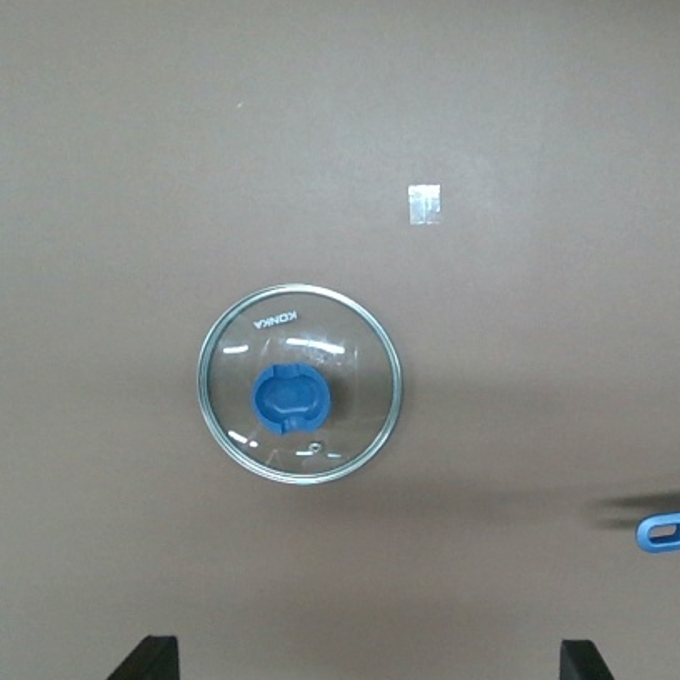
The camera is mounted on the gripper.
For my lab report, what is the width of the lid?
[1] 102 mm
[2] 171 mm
2
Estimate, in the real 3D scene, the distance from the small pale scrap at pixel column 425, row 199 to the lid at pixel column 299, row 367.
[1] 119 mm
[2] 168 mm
2
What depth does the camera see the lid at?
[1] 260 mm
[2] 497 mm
2
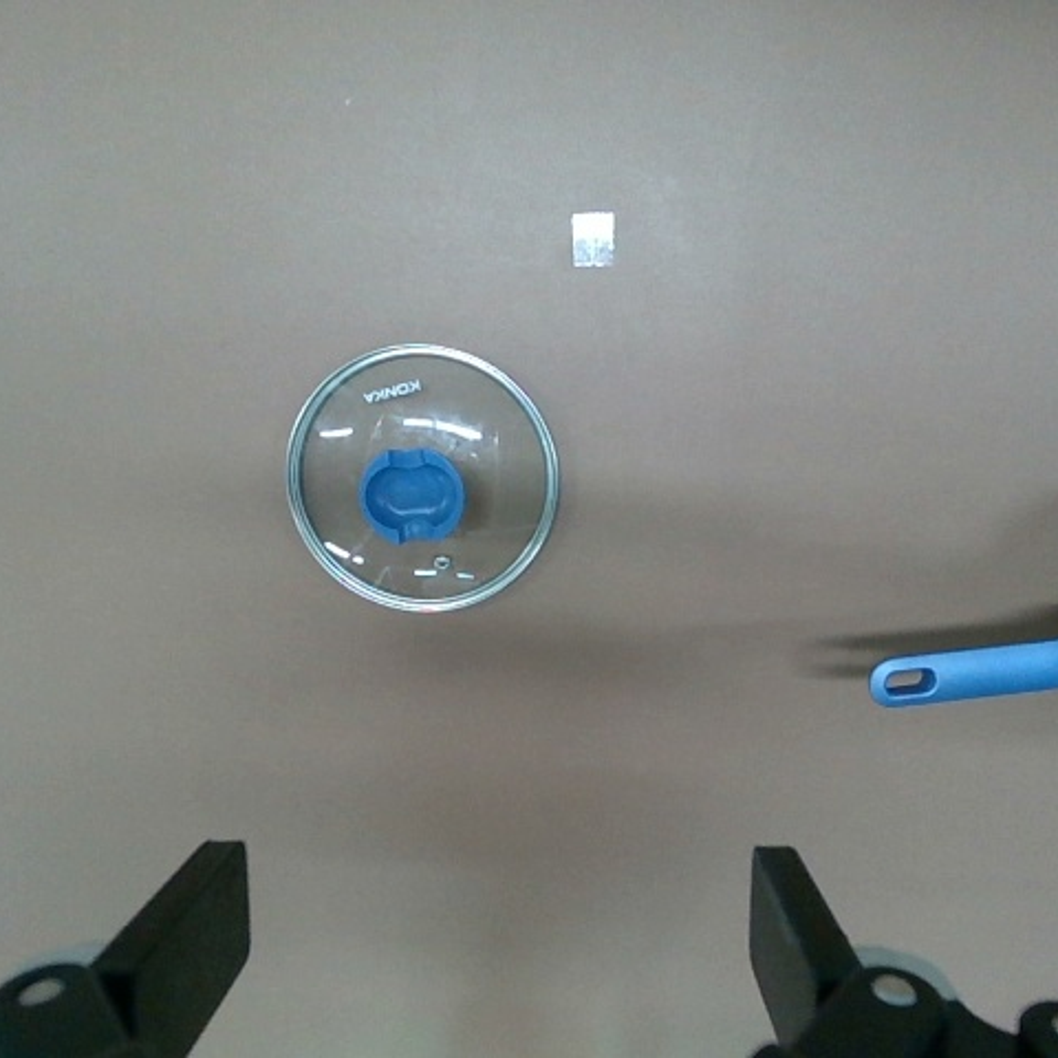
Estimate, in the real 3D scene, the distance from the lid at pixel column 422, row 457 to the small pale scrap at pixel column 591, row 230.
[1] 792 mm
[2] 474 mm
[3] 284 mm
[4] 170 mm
4
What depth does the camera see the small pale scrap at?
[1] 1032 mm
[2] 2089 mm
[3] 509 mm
3
